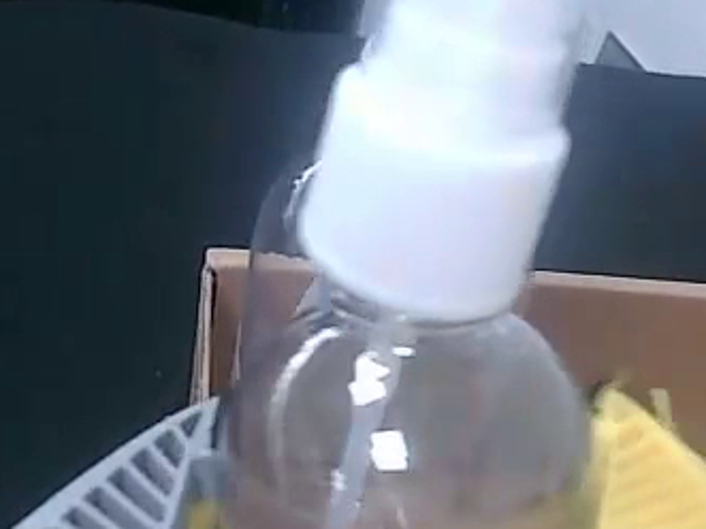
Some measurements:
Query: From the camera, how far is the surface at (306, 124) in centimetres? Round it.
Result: 35
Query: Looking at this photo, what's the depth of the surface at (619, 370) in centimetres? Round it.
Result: 22
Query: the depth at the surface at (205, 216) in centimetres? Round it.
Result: 29
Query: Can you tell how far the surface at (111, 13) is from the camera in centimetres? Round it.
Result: 38
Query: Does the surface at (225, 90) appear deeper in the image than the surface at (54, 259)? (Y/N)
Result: Y
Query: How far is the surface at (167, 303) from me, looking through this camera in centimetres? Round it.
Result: 25
